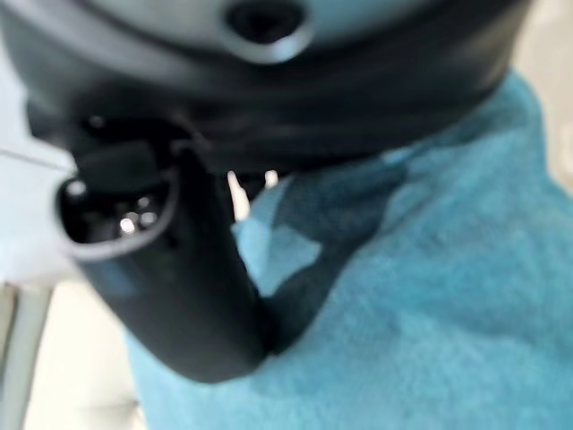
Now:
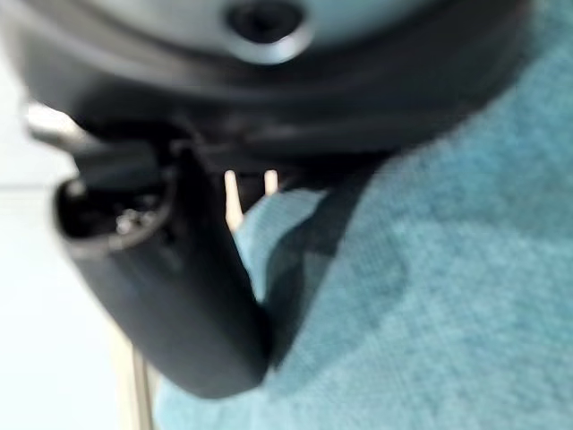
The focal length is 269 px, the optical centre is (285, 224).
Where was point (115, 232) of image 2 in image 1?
on the gripper
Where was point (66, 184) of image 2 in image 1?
on the gripper
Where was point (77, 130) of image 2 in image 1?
moved
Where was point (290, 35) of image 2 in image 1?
moved
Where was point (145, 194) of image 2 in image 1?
on the gripper
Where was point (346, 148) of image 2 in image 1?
on the gripper
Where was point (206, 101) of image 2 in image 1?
on the gripper
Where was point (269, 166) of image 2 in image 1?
on the gripper
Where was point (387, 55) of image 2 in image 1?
on the gripper
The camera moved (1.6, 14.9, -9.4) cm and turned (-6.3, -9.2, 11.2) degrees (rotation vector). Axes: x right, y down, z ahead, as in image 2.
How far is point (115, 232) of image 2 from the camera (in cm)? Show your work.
In image 1: it moves with the camera, so can't triangulate
Estimated depth ≈ 6.1 cm
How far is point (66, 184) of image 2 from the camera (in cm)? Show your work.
In image 1: it moves with the camera, so can't triangulate
Estimated depth ≈ 6.3 cm
